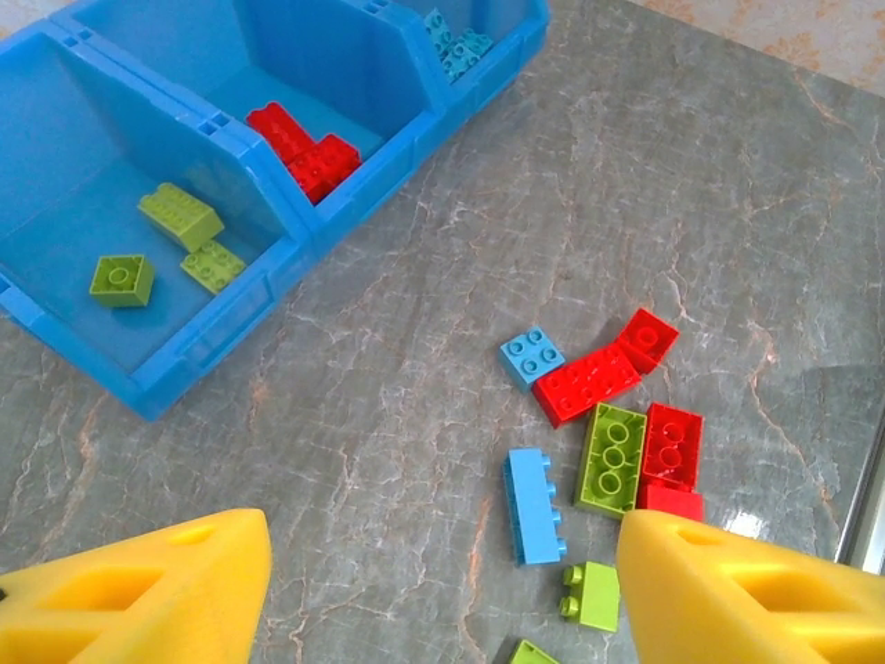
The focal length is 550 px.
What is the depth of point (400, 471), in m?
0.35
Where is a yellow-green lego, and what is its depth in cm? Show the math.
Pixel: (125, 277)
Edges: (121, 257), (123, 307)
Span in the image = √((123 - 121)² + (307 - 257)²) = 50 px
Real span ≈ 3.7 cm
Depth = focal length × real span / span in the image = 550 × 3.7 / 50 = 40.7 cm
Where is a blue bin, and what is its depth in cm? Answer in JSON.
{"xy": [130, 96], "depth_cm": 35.4}
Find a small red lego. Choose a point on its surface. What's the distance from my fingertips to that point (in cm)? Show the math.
Where the fingertips would meet: at (442, 534), depth ≈ 9.4 cm
Small red lego: at (646, 338), depth ≈ 37.2 cm
Ahead = object depth - fingertip depth = 37.2 - 9.4 = 27.8 cm
Right of the fingertips ≈ 14.3 cm
Down from the fingertips ≈ -3.1 cm
Total distance = √(ahead² + right² + down²) = √(27.8² + 14.3² + (-3.1)²) = 31.4 cm
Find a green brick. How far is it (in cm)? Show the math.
Pixel: (180, 215)
Edges: (168, 235), (193, 198)
Span in the image = √((193 - 168)² + (235 - 198)²) = 45 px
Real span ≈ 3.3 cm
Depth = focal length × real span / span in the image = 550 × 3.3 / 45 = 40.3 cm
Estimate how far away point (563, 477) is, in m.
0.34
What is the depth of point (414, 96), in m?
0.41
